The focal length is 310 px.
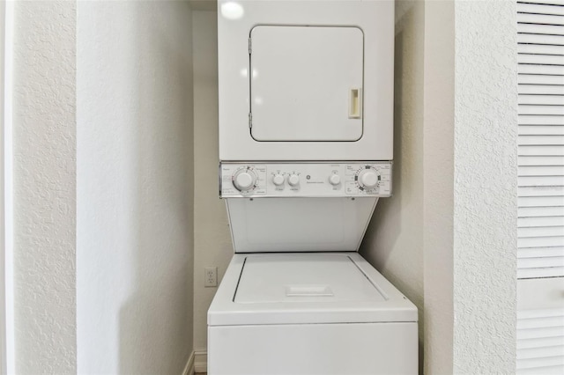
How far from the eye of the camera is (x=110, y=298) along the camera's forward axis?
1.09 m

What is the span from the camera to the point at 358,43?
137cm

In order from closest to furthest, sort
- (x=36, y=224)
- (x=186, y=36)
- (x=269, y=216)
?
(x=36, y=224)
(x=269, y=216)
(x=186, y=36)

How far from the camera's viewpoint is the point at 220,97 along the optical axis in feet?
4.45

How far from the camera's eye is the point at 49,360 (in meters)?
0.88

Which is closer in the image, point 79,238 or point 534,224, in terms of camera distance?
point 79,238

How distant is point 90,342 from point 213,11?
207 cm

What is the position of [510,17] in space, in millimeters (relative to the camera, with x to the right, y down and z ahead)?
(710, -529, 970)

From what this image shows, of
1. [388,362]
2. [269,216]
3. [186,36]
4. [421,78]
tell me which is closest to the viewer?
[388,362]

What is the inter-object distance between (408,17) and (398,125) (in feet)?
1.57

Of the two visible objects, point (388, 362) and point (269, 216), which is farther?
point (269, 216)

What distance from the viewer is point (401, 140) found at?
150 cm

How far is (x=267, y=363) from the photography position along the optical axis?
99 cm

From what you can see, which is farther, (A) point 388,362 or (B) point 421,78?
(B) point 421,78

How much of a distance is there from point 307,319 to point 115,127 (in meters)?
0.96

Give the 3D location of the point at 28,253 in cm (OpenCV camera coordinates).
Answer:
(-70, 18, 86)

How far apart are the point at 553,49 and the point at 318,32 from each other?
88cm

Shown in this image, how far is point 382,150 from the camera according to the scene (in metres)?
1.39

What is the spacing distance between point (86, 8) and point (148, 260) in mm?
1017

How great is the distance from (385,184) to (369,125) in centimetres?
27

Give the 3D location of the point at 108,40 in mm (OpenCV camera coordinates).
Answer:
(-598, -510, 1079)

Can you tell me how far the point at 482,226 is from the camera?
97cm

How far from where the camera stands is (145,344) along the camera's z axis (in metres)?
1.40
